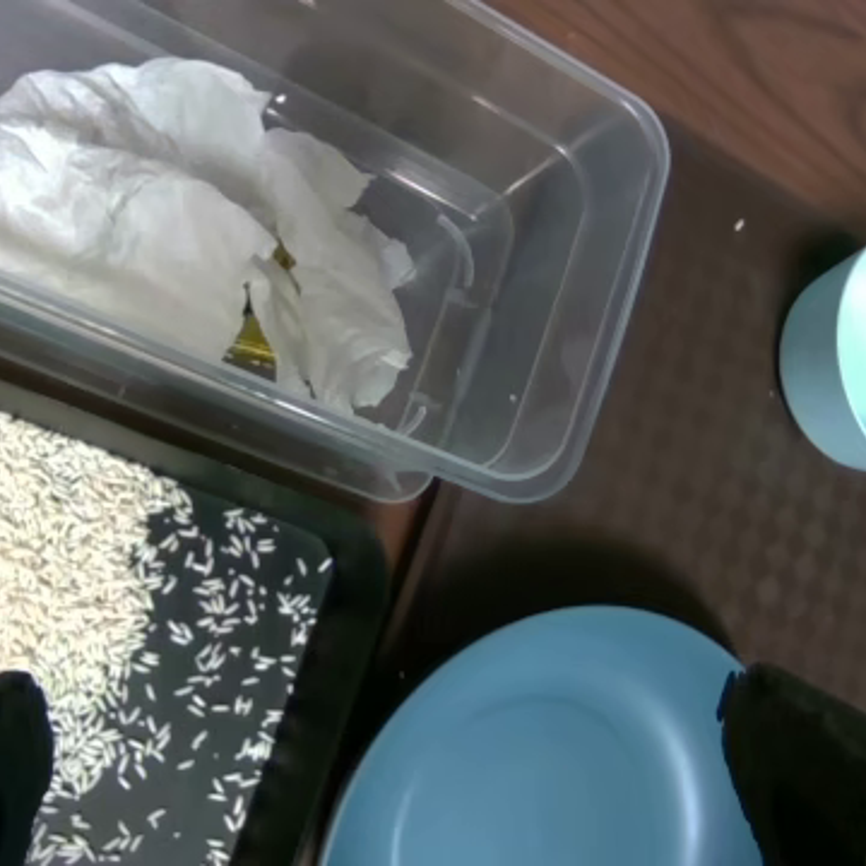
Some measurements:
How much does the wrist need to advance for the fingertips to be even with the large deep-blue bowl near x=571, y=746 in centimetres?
16.0 centimeters

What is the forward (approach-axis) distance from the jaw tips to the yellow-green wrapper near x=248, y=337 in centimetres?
16.4 centimeters

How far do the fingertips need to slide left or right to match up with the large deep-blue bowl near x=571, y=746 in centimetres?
7.9 centimeters to the right

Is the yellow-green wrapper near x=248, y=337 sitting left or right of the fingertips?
Left

